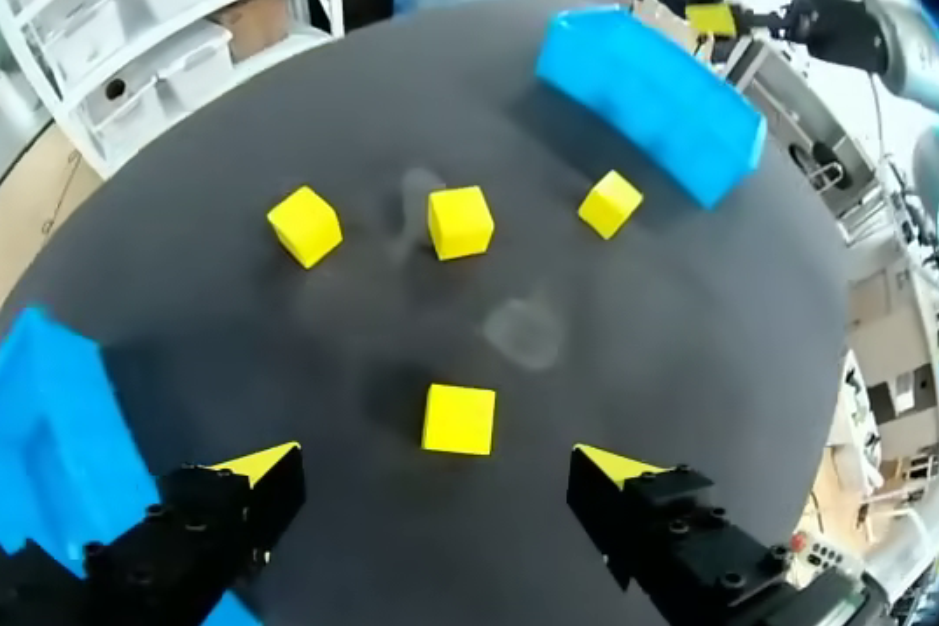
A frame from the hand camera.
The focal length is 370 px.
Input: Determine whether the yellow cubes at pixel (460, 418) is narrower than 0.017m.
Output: No
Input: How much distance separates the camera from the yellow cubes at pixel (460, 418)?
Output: 16.0cm
